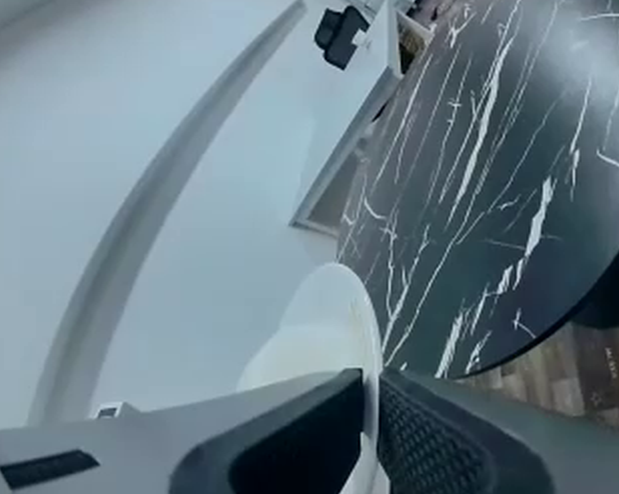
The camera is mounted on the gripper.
<question>Checking: how far is the spot at pixel (317, 21) from my camera right now? (in m) No need to be exact.</question>
<answer>3.03</answer>
<question>Find any table. Give the pixel, then the depth in m.</question>
<answer>(515, 169), 0.28 m</answer>
<question>Range to the spot at pixel (577, 79)? (in m) No need to be exact.</question>
<answer>0.21</answer>
